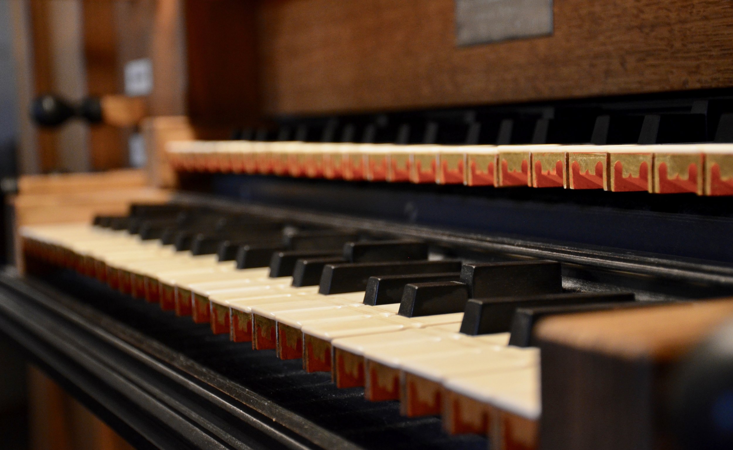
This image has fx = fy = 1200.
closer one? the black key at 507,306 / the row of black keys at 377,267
The nearer one is the black key.

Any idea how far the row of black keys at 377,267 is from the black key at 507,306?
12.6 cm or so.

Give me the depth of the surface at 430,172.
The camera is 68.5 cm from the surface at 430,172.

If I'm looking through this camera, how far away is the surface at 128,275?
75.2 cm from the camera.

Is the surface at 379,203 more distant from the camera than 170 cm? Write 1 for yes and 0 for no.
0

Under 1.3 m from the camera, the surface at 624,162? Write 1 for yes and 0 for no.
1

